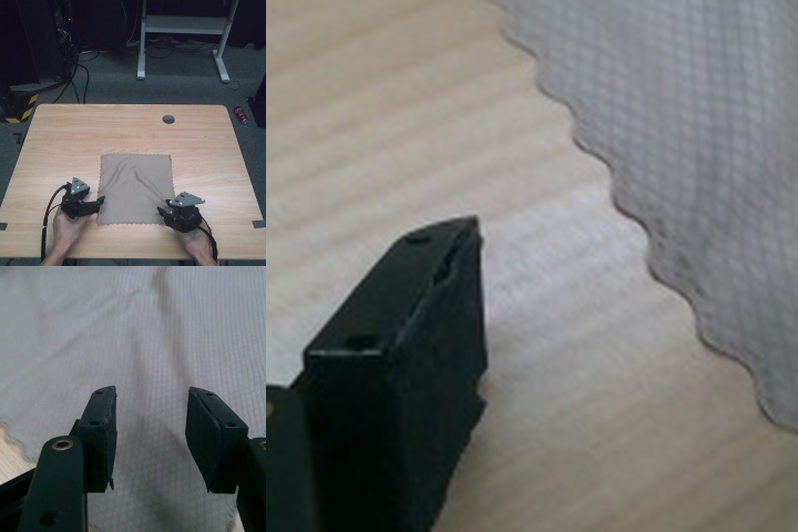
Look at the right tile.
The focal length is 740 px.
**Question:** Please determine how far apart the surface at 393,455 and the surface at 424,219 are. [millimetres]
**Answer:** About 59 mm apart.

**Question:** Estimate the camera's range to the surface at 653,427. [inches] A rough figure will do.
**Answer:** 4 in or so.

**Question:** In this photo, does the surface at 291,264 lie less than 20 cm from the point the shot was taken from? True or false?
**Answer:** True

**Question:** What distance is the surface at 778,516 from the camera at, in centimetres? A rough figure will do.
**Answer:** It's about 10 cm away.

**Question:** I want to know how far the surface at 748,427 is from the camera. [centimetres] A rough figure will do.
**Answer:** I'd say 11 cm.

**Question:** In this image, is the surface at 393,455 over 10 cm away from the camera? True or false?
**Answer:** False

